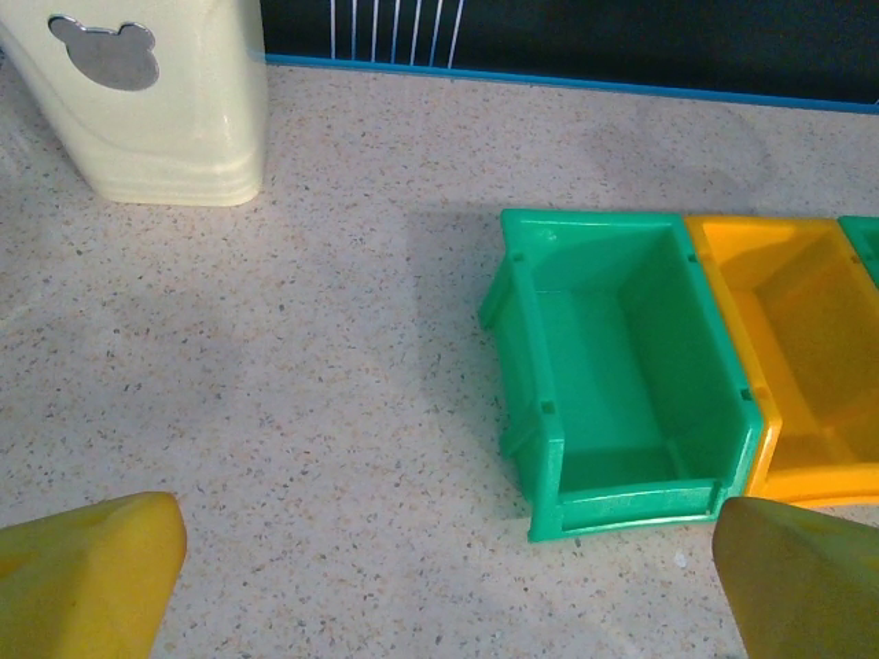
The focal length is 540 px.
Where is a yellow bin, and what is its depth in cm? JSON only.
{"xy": [794, 291], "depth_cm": 38.3}
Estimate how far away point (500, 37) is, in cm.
50.1
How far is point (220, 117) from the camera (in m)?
0.32
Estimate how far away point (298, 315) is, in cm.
34.9
